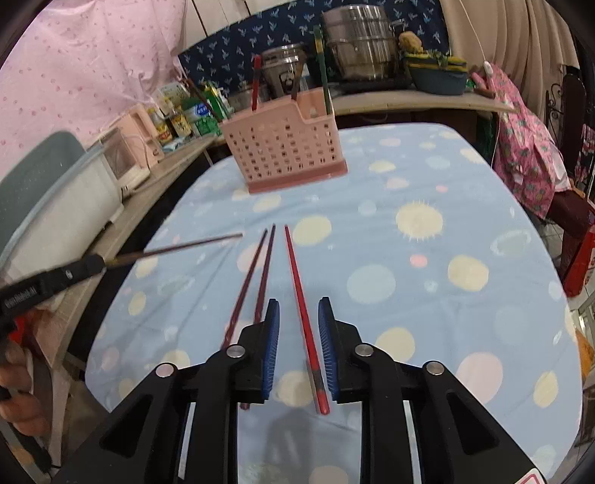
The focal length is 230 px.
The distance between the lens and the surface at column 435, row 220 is 254 millimeters.
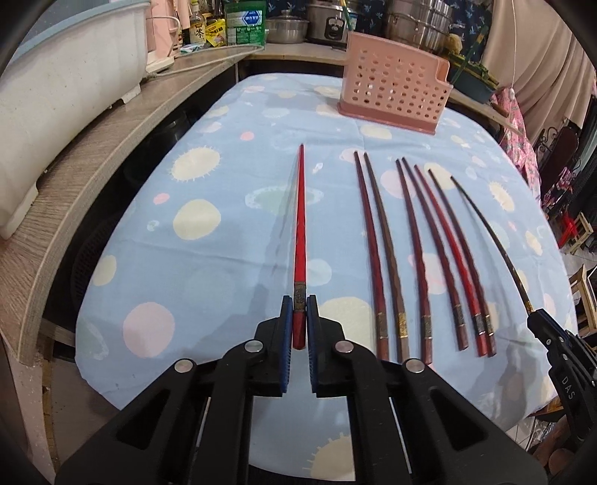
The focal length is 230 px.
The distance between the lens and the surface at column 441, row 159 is 288 millimeters.
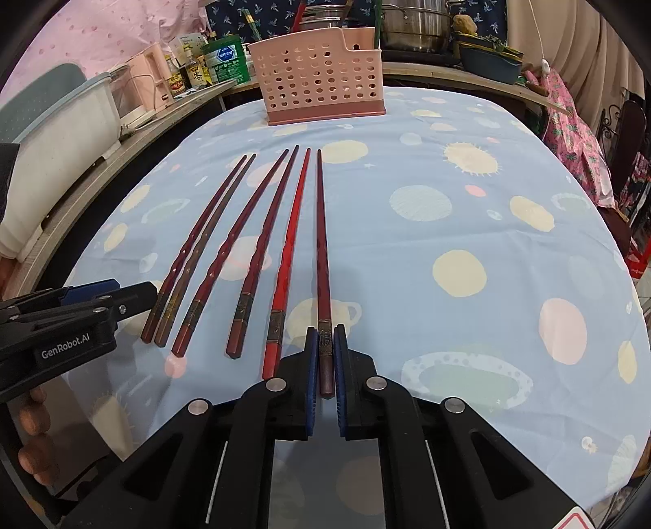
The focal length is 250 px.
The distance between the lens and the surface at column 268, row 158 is 266 millimeters.
